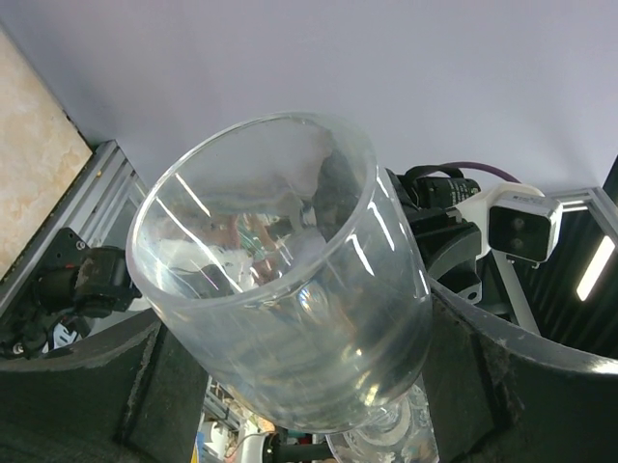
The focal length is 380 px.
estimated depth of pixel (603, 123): 68.5cm
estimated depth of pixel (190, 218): 12.5cm
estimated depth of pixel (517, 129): 69.4cm
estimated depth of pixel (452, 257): 24.7cm
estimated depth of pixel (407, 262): 9.9cm
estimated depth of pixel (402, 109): 66.5cm
